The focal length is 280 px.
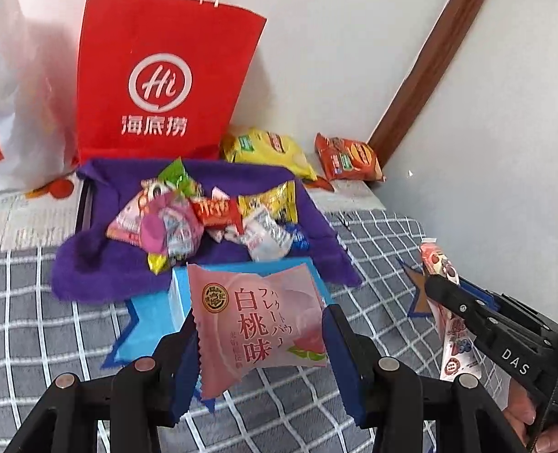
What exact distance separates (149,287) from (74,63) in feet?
1.18

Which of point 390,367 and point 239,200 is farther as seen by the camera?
point 239,200

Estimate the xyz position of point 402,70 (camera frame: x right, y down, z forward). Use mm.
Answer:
(308, -388, 570)

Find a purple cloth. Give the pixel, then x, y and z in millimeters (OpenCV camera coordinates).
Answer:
(88, 273), at (-181, 44, 221)

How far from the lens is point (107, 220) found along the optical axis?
0.999 feet

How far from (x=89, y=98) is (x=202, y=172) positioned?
0.21m

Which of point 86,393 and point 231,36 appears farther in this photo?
point 231,36

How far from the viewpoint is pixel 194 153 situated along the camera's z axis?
408 mm

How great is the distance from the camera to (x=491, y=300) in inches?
6.73

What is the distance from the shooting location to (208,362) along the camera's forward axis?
3.63 inches

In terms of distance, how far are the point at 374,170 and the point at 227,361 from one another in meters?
0.66

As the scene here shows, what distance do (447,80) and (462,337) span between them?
2.104 feet

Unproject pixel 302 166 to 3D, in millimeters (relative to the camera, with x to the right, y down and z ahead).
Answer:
(46, -118, 541)

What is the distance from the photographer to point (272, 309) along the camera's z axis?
0.362ft

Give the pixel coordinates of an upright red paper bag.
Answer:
[161, 73]

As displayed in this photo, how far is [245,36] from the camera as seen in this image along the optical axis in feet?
0.98

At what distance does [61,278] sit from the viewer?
0.21 metres

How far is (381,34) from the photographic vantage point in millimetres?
475

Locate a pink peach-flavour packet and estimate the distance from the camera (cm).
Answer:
[257,324], 10.4 cm

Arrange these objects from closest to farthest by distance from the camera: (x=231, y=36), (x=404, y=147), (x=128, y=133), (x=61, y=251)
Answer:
(x=61, y=251) < (x=231, y=36) < (x=128, y=133) < (x=404, y=147)
